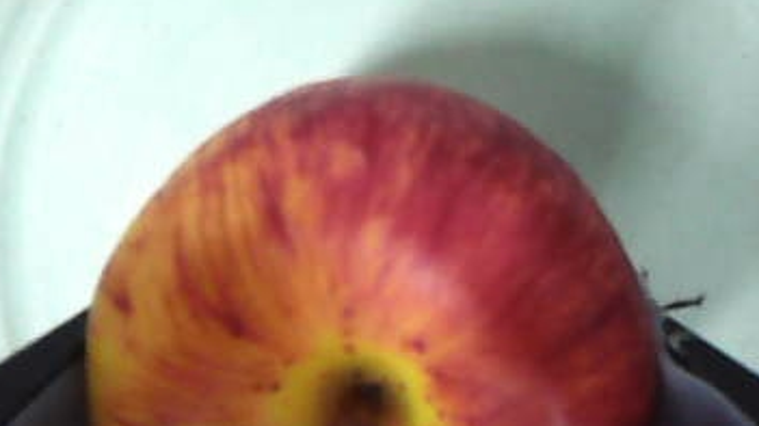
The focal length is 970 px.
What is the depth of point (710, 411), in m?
0.104
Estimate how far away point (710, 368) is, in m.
0.111
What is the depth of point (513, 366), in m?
0.095
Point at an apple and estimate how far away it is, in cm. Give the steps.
Pixel: (373, 349)
Endpoints: (89, 360), (656, 360)
Span in pixels = 656 - 89 = 567 px
Real span ~ 6.1 cm
Distance = focal length * real span / span in pixels = 970 * 6.1 / 567 = 10.4 cm
